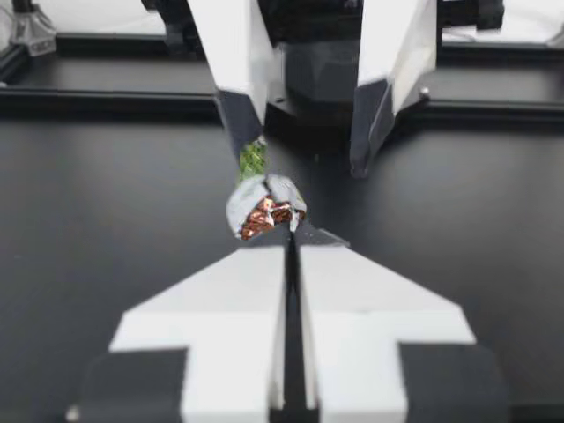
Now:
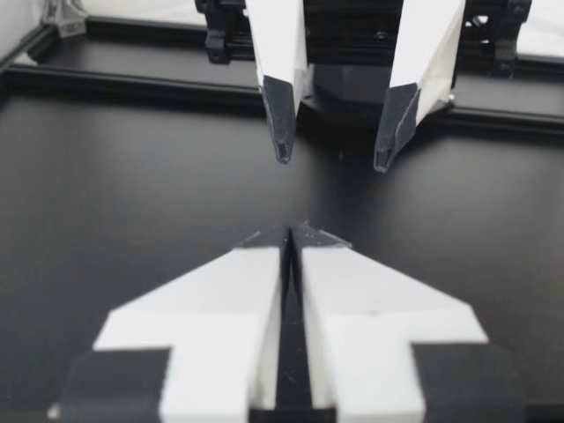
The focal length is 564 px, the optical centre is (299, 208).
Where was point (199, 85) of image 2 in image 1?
[173, 95]
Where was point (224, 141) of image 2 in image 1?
[200, 151]
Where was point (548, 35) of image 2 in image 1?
[521, 22]
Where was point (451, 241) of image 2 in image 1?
[434, 236]
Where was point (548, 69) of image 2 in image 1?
[523, 55]
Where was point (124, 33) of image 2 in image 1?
[96, 49]
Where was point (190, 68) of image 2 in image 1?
[164, 79]
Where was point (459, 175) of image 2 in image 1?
[439, 169]
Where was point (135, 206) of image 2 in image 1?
[112, 223]
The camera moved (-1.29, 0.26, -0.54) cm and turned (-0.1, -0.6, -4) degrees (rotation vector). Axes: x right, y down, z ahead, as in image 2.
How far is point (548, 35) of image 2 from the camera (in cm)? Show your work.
Same point in image 1: (521, 22)
Lens distortion: small
Without the rotation = (521, 22) rotated by (0.1, 0.6, 4) degrees = (541, 36)
Parallax in x = 541 - 548 = -7 px, too small to triangulate
Estimated depth ≈ 79.9 cm
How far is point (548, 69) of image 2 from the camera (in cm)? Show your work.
Same point in image 1: (523, 55)
Lens distortion: small
Without the rotation = (523, 55) rotated by (0.1, 0.6, 4) degrees = (540, 70)
Parallax in x = 540 - 548 = -8 px, too small to triangulate
Estimated depth ≈ 73.3 cm
